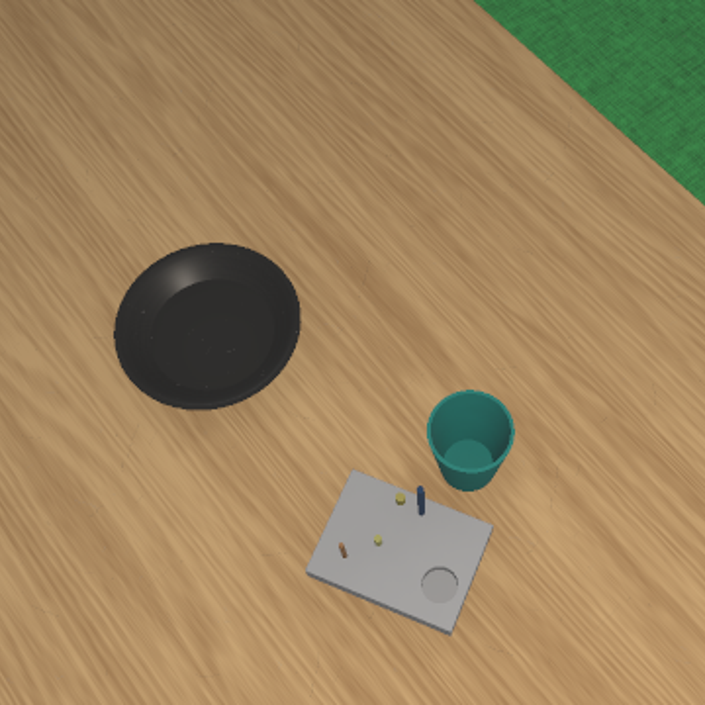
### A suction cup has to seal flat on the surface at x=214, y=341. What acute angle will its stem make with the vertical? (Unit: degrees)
0°

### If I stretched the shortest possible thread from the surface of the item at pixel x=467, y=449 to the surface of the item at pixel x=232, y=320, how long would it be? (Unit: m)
0.148 meters

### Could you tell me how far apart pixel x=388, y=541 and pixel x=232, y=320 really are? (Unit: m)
0.252 meters

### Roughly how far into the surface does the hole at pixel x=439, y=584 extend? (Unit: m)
0.011 meters

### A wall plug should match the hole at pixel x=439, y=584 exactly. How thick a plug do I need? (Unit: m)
0.029 meters

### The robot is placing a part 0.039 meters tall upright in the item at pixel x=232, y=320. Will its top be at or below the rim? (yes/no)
No

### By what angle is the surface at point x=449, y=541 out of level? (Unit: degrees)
0°

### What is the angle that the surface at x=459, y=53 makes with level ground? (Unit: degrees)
0°

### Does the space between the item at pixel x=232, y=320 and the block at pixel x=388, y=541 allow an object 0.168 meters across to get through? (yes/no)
No

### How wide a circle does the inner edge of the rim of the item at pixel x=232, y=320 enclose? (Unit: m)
0.154 meters

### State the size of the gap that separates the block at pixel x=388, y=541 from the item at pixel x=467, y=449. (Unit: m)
0.019 meters

